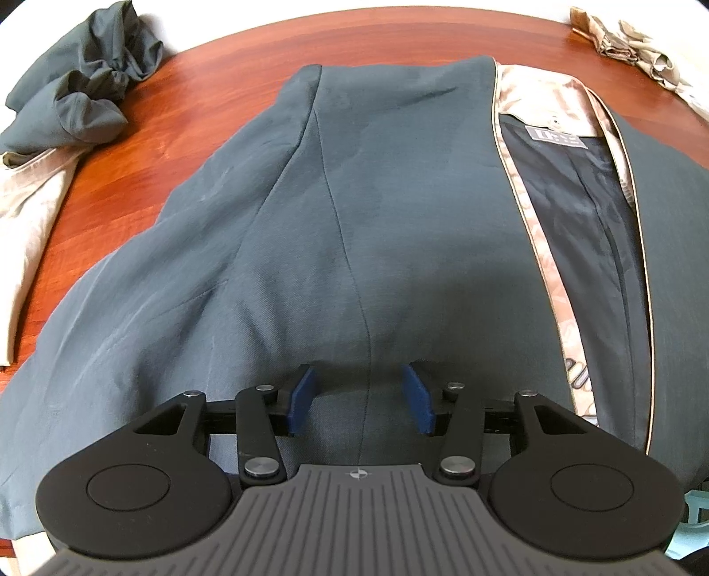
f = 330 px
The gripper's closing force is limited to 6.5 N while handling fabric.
Operator: Depth reading at the dark teal jacket at x=355, y=200?
Robot: 0.209 metres
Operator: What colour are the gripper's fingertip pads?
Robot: The fingertip pads are blue.
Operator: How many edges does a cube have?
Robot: A cube has 12 edges.
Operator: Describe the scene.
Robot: A dark grey-blue garment with pale, shiny trim is spread out on a reddish-brown wooden surface. More fabric lies near the edges, and a black gripper with two blue-tipped fingers is at the bottom of the view.
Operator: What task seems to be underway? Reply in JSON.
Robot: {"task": "handling or folding a garment on a table"}
Operator: In the actual world, the dark teal jacket at x=355, y=200 is how far from pixel x=527, y=376?
Robot: 0.148 metres
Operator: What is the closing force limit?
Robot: 6.5 N
